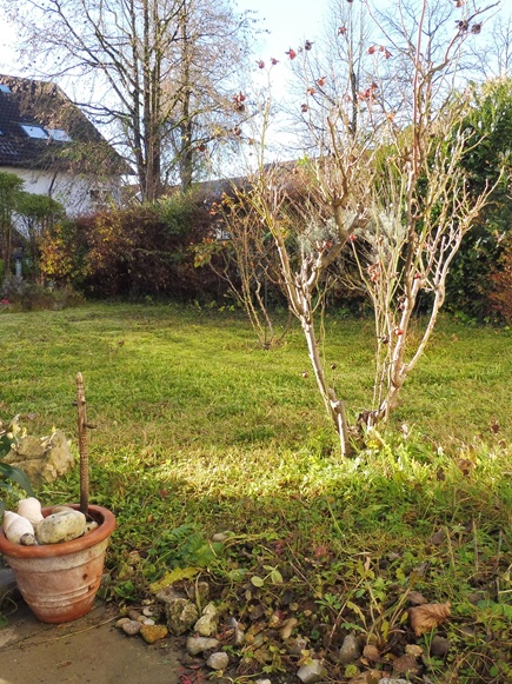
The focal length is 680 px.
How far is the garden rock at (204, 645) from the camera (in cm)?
139.3
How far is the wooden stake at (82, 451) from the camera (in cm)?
163.8
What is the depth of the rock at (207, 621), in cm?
146.6
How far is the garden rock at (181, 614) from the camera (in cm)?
153.0
